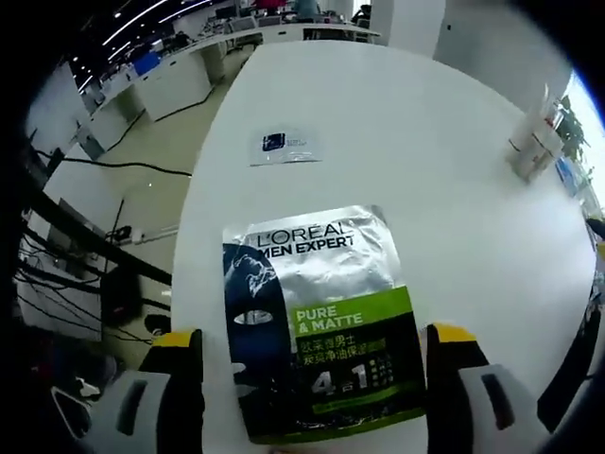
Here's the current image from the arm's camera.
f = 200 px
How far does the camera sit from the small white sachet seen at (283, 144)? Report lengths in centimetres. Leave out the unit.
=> 17.9
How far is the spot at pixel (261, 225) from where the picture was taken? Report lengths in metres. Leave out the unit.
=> 0.141
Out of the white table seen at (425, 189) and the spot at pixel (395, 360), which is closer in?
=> spot at pixel (395, 360)
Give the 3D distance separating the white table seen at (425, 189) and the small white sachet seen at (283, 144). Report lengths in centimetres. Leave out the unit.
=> 14.2
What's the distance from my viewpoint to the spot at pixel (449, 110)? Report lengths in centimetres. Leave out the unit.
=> 23.6
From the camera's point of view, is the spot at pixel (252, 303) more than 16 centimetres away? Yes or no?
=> No.
